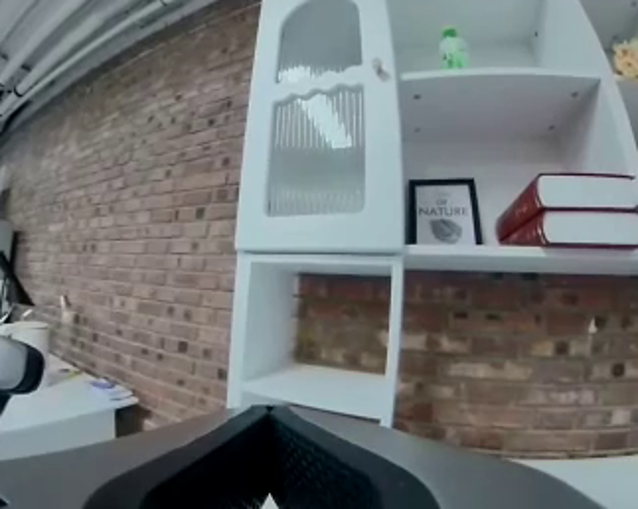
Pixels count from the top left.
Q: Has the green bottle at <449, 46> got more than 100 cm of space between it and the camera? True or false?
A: false
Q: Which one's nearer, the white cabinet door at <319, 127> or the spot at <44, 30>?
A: the white cabinet door at <319, 127>
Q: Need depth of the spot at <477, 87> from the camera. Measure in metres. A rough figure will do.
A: 0.50 m
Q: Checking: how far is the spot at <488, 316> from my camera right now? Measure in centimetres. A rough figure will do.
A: 67 cm
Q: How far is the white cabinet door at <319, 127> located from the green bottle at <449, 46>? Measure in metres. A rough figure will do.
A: 0.37 m
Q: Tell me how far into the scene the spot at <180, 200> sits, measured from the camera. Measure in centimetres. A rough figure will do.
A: 101 cm
